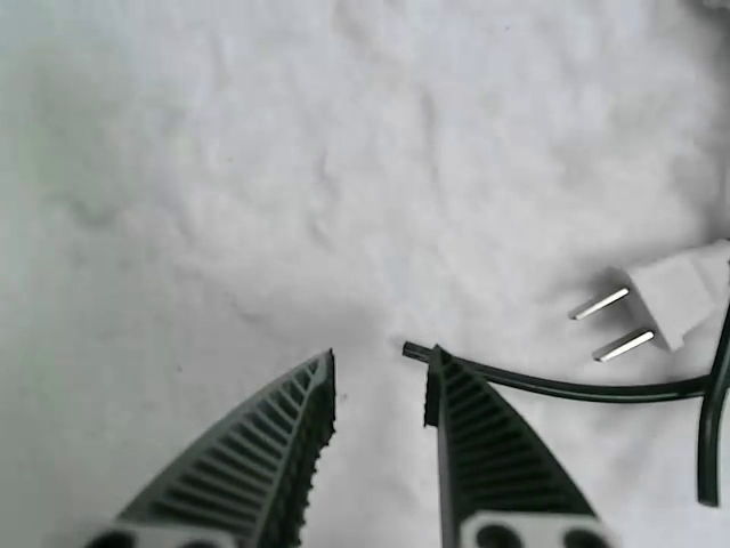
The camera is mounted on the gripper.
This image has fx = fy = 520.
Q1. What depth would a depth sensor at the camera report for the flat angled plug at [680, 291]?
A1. Somewhere near 109 millimetres.

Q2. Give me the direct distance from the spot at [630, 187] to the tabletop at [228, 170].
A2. approx 96 millimetres

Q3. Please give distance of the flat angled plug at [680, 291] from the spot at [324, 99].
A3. My estimate is 90 millimetres.

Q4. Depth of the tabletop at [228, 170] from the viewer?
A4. I'd say 132 millimetres.

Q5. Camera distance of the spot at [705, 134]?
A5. Approximately 116 millimetres.

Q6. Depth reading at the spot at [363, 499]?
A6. Somewhere near 141 millimetres.

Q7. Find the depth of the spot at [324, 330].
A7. Approximately 135 millimetres.

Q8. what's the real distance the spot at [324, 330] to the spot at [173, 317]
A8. I'd say 41 millimetres.

